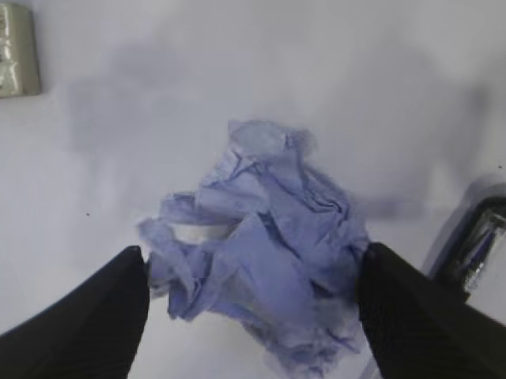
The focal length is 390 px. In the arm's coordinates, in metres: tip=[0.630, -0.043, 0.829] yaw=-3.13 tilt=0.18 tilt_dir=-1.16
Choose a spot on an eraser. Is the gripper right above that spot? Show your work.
Eraser: pixel (16, 51)
Spot straight below the gripper: (250, 256)
Offset right in the picture: about -0.083 m
Offset up in the picture: about 0.063 m
Picture right, in the arm's axes = (cos(yaw), sin(yaw)) = (cos(-3.13), sin(-3.13)) = (-1.000, -0.012)
Picture up, in the arm's axes = (-sin(yaw), cos(yaw)) = (0.012, -1.000)
Move = offset right * picture right + offset up * picture up = -0.083 * (-1.000, -0.012) + 0.063 * (0.012, -1.000) = (0.084, -0.062) m
New position = tip + move = (0.630, -0.043) + (0.084, -0.062) = (0.714, -0.105) m
Distance to move = sqrt(0.084^2 + (-0.062)^2) = 0.104 m
Lined up (within 0.02 m)? 0.104 >= 0.02, so no
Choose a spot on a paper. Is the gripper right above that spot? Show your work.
Paper: pixel (269, 238)
Spot straight below the gripper: (250, 256)
Offset right in the picture: about 0.005 m
Offset up in the picture: about 0.009 m
Picture right, in the arm's axes = (cos(yaw), sin(yaw)) = (cos(-3.13), sin(-3.13)) = (-1.000, -0.012)
Picture up, in the arm's axes = (-sin(yaw), cos(yaw)) = (0.012, -1.000)
Move = offset right * picture right + offset up * picture up = 0.005 * (-1.000, -0.012) + 0.009 * (0.012, -1.000) = (-0.005, -0.009) m
New position = tip + move = (0.630, -0.043) + (-0.005, -0.009) = (0.625, -0.052) m
Distance to move = sqrt((-0.005)^2 + (-0.009)^2) = 0.010 m
Lined up (within 0.02 m)? 0.010 < 0.02, so yes
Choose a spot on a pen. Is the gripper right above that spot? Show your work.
Pen: pixel (474, 245)
Spot straight below the gripper: (250, 256)
Offset right in the picture: about 0.080 m
Offset up in the picture: about -0.005 m (as if seen from straight overhead; perspective puts the point's pixel above the landing spot)
Picture right, in the arm's axes = (cos(yaw), sin(yaw)) = (cos(-3.13), sin(-3.13)) = (-1.000, -0.012)
Picture up, in the arm's axes = (-sin(yaw), cos(yaw)) = (0.012, -1.000)
Move = offset right * picture right + offset up * picture up = 0.080 * (-1.000, -0.012) + (-0.005) * (0.012, -1.000) = (-0.080, 0.004) m
New position = tip + move = (0.630, -0.043) + (-0.080, 0.004) = (0.550, -0.039) m
Distance to move = sqrt((-0.080)^2 + 0.004^2) = 0.080 m
Lined up (within 0.02 m)? 0.080 >= 0.02, so no
